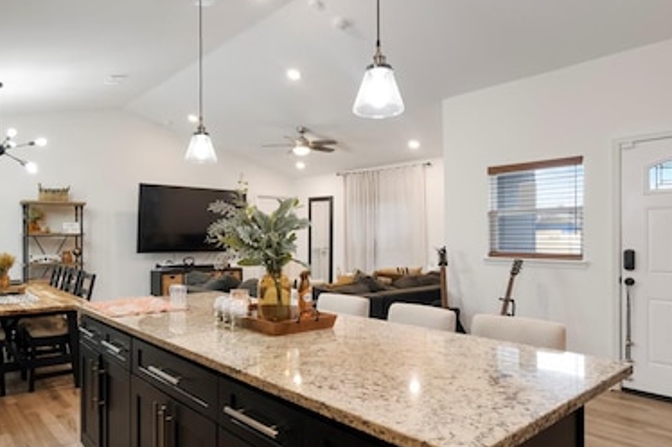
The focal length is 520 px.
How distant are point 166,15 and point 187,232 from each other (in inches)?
183

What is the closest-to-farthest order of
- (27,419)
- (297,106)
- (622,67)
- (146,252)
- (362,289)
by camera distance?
(27,419), (622,67), (362,289), (297,106), (146,252)

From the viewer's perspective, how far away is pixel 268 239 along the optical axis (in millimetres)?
2088

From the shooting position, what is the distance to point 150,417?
2.04 m

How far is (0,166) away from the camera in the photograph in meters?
6.64

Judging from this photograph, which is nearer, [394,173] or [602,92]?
[602,92]

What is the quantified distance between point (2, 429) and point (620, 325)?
15.2 ft

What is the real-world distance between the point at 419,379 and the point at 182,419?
90 centimetres

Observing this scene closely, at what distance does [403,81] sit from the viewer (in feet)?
17.6

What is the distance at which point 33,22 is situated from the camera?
11.3 feet

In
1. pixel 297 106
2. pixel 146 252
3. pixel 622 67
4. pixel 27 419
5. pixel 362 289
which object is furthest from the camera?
pixel 146 252

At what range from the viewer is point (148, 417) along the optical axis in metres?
2.05

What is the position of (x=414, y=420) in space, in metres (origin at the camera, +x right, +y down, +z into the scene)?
(0.16, 0.42, 1.10)

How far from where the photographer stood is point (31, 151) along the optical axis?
272 inches

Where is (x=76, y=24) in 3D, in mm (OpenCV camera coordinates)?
(-1853, -1412, 3656)

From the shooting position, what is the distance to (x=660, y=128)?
4.04m

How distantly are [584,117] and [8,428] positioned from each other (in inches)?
195

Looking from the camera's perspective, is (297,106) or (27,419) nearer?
(27,419)

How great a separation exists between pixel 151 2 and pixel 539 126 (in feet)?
11.0

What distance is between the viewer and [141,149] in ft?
26.0

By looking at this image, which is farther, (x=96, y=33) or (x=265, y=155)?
(x=265, y=155)

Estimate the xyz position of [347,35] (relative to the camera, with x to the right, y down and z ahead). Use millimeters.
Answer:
(91, -1690, 4782)

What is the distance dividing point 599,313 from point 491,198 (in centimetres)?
142
